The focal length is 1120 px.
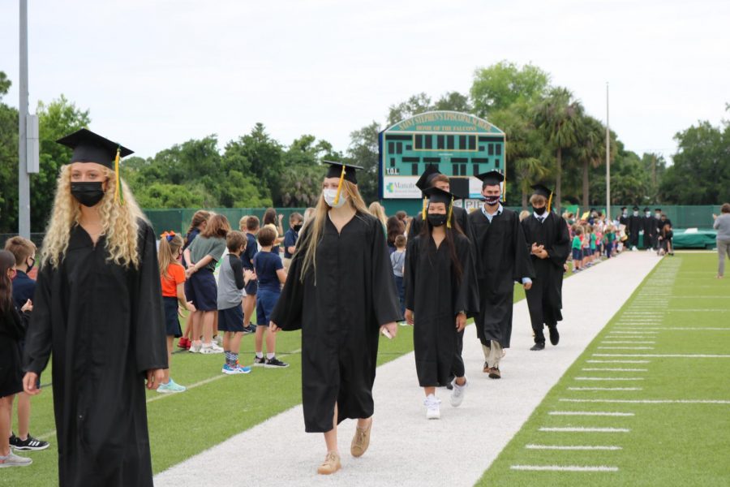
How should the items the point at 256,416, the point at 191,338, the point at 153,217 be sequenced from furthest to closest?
the point at 153,217 → the point at 191,338 → the point at 256,416

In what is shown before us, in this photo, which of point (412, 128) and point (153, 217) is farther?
point (153, 217)

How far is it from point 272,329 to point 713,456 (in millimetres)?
3048

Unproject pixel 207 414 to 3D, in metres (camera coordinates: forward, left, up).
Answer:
(9.42, 1.33, -1.44)

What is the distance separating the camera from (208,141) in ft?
236

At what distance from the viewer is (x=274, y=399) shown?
399 inches

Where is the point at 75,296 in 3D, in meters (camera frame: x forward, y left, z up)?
(5.52, 1.43, -0.26)

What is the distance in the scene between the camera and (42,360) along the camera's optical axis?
5586mm

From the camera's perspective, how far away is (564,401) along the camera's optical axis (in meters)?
9.78

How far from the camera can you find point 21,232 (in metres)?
16.6

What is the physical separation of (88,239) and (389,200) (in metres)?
29.5

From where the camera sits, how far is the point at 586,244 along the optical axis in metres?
35.1

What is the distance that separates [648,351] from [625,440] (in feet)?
19.2

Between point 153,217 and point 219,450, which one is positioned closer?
point 219,450

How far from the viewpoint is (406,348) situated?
47.2 ft

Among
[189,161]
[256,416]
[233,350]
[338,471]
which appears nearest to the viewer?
[338,471]

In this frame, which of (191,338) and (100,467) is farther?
(191,338)

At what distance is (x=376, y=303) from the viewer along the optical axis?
7.32 metres

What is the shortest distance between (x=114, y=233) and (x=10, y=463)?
8.81 feet

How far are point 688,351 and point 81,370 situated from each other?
9.70 meters

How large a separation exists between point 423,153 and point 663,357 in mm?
22280

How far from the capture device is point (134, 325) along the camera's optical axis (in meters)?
5.62

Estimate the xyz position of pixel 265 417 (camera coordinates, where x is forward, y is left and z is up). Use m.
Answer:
(9.17, 0.82, -1.43)
